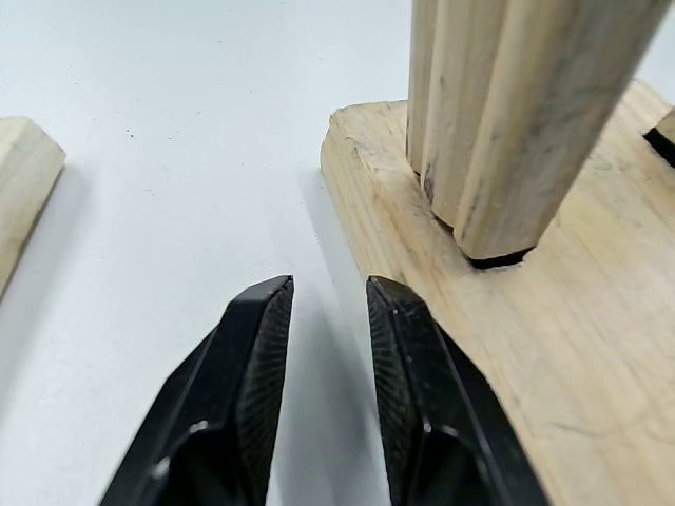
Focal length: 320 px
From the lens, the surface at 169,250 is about 11.5 cm away.
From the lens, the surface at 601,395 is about 7.8 cm away.
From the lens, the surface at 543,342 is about 8.3 cm away.
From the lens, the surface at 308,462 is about 8.5 cm away.
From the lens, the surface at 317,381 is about 9.7 cm away.
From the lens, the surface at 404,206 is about 10.3 cm away.
